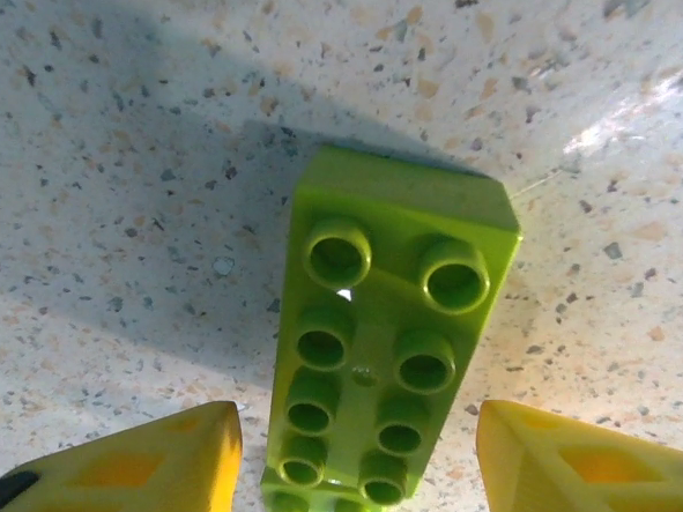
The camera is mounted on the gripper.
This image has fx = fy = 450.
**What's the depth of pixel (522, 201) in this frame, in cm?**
7.6 cm from the camera.

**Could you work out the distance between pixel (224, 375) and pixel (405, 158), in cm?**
I'd say 6.8 cm.

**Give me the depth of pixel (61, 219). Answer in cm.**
Pixel (61, 219) sits about 9.4 cm away.

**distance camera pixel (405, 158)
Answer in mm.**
Around 76 mm.

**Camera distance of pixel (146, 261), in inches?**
3.8 in or so.

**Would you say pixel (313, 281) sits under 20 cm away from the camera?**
Yes

